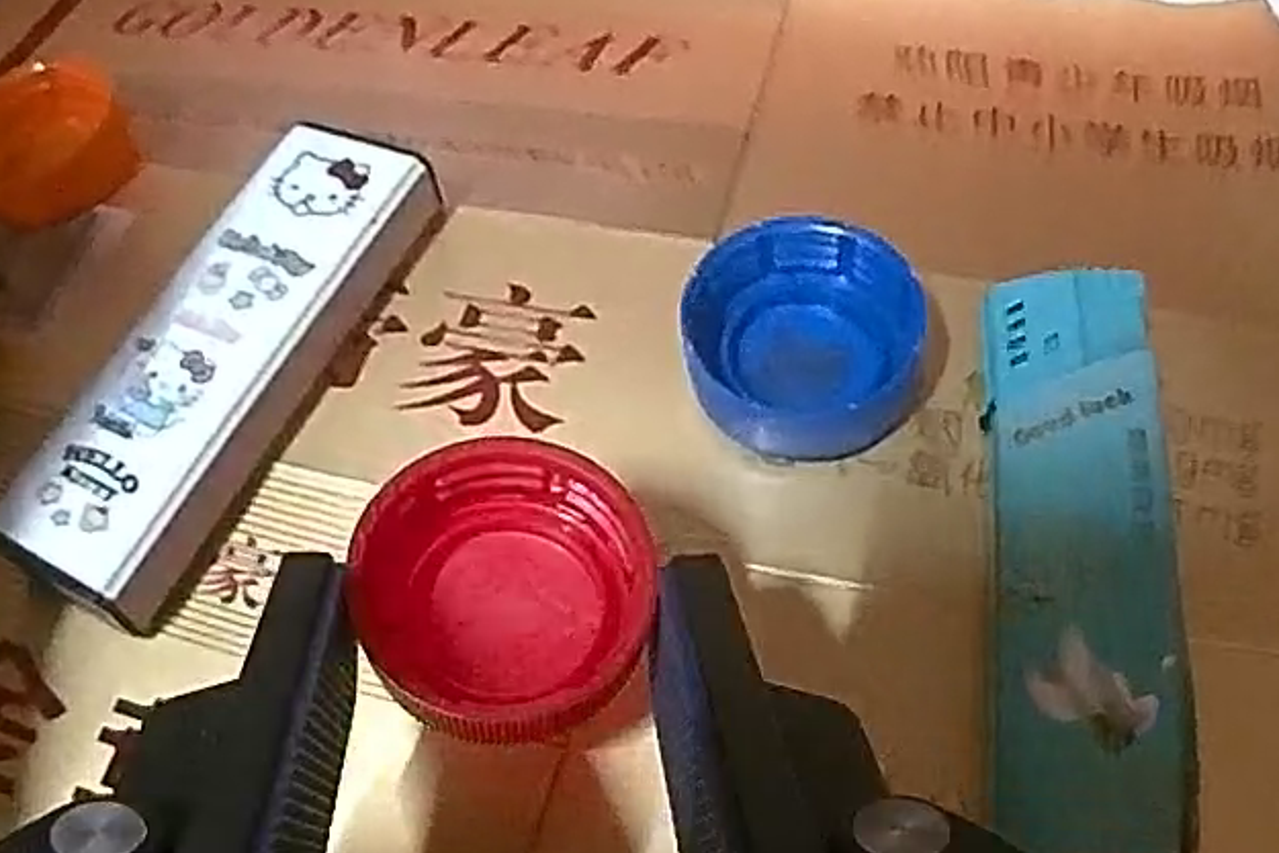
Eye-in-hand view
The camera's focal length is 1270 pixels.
**Question:** How wide do my fingers need to spread to hold the blue cap at [801, 316] in cm? No need to be exact. Answer in a sentence.
**Answer:** A grasp on the blue cap at [801, 316] requires a jaw opening of about 3 centimetres.

**Question:** Which one's nearer, the orange cap at [39, 150] or the red bottle cap at [506, 565]? Answer in a sentence.
**Answer:** Of the orange cap at [39, 150] and the red bottle cap at [506, 565], the one in front from the camera's view is the red bottle cap.

**Question:** Give me the range from the camera to the blue cap at [801, 316]. Report lengths in cm. No need to be exact. Answer in a sentence.
**Answer:** The depth at the blue cap at [801, 316] is 16 centimetres.

